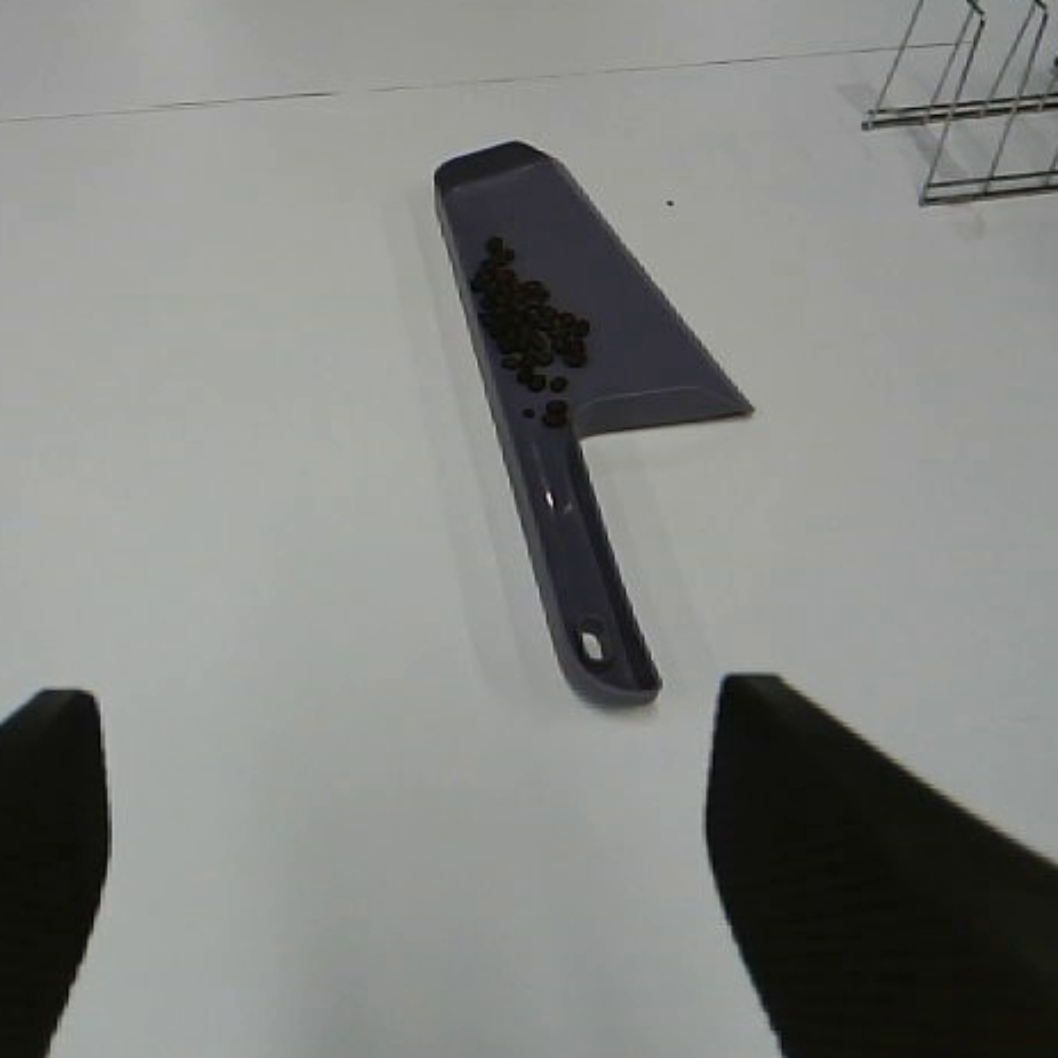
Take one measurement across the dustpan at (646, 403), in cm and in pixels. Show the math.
Actual size ≈ 11.4 cm
Edges: (501, 443), (731, 381)
Apparent size = √((731 - 501)² + (443 - 381)²) = 238 px
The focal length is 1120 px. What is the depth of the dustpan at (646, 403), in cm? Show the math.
Distance from the camera = focal length · actual size / apparent size = 1120 · 11.4 / 238 = 53.6 cm
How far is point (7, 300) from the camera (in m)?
0.561
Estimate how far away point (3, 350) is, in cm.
53.9
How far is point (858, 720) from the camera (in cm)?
41.6
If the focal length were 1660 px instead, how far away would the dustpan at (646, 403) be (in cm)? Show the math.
Distance from the camera = focal length · actual size / apparent size = 1660 · 11.4 / 238 = 79.5 cm
